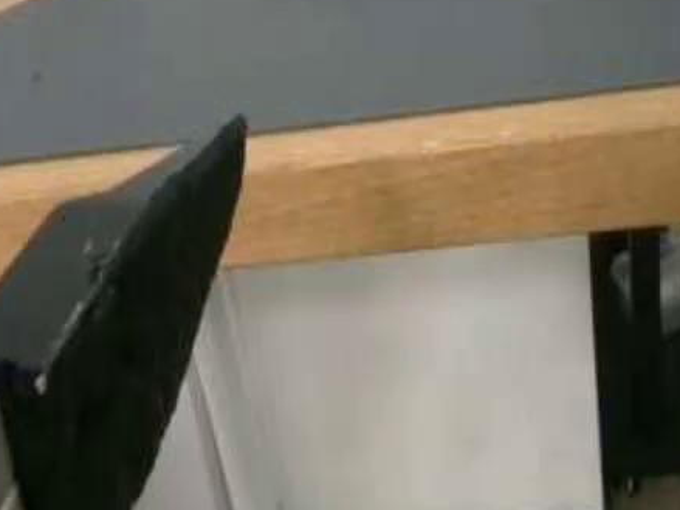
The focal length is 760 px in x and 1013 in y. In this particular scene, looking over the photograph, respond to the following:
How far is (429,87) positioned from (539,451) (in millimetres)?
923

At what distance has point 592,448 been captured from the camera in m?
1.061

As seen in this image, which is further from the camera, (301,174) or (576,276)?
(576,276)

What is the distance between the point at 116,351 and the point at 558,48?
0.181 m

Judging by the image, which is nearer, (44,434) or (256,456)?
(44,434)

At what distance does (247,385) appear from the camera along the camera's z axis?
1156 millimetres

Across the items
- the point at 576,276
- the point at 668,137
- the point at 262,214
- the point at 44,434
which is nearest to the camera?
the point at 44,434

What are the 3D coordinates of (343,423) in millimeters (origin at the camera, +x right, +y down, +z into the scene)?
(10, 184, 1147)

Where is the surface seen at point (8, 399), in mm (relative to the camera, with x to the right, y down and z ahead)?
(-33, 11, 85)

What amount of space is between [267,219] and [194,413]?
36.41 inches

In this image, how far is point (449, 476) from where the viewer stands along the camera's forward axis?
113.4 cm

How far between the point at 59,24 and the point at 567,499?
35.75 inches

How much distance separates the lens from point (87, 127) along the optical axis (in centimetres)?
27.0

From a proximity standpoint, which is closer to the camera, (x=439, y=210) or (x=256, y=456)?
(x=439, y=210)

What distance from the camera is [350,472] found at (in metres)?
1.173

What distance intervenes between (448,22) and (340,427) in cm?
90.0

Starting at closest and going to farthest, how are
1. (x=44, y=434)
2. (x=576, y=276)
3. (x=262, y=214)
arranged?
(x=44, y=434) < (x=262, y=214) < (x=576, y=276)

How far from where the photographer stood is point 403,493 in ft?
3.820

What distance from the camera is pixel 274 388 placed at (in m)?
1.153

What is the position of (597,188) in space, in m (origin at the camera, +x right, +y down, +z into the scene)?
(0.068, -0.013, 0.191)

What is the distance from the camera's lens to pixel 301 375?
1136mm

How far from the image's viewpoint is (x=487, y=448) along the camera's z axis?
1103 millimetres

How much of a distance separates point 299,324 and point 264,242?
889 millimetres
